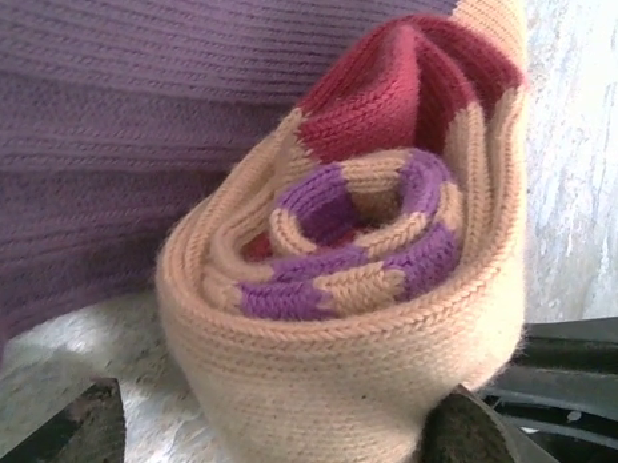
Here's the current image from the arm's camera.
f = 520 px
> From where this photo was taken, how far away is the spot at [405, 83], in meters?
Somewhere near 0.093 m.
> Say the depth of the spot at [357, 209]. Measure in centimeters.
9.1 cm, roughly.
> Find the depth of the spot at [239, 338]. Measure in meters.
Depth: 0.072 m.
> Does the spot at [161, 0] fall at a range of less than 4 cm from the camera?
No
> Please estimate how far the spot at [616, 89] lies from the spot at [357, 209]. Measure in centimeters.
Somewhere around 23.3 cm.
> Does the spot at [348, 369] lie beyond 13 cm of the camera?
No
